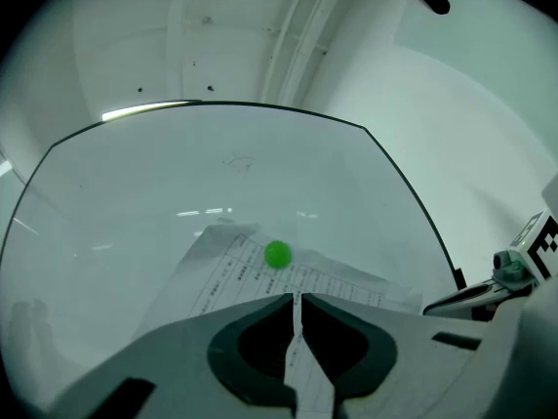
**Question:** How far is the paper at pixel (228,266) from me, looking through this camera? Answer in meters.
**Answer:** ~0.146m.

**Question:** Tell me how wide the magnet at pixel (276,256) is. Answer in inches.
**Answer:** ~1.2in.

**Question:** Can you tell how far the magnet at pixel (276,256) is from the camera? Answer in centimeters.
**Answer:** ~16.2cm.

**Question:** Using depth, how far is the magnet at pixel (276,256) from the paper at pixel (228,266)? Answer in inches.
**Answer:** ~2.1in.

